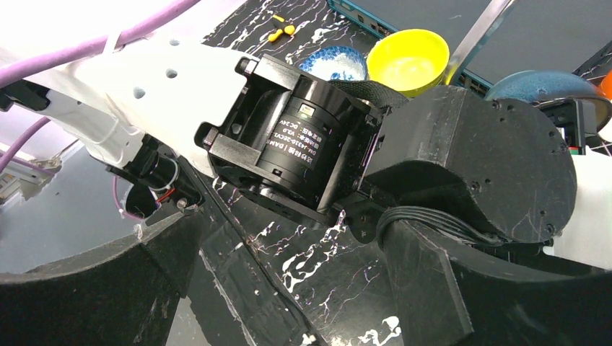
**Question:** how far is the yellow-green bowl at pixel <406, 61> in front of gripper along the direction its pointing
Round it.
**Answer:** In the gripper's forward direction, the gap from the tips to the yellow-green bowl at pixel <406, 61> measures 36 centimetres.

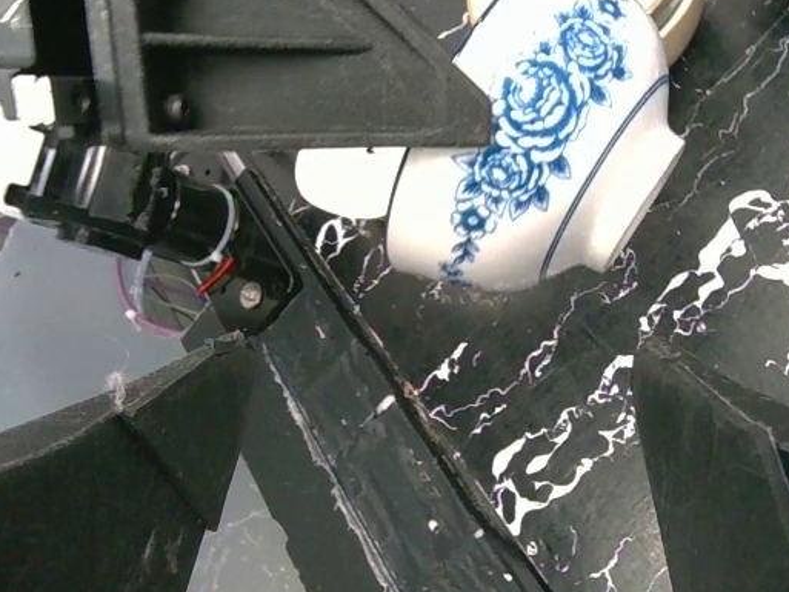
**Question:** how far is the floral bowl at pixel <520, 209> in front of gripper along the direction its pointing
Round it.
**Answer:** In the gripper's forward direction, the gap from the tips to the floral bowl at pixel <520, 209> measures 4 centimetres.

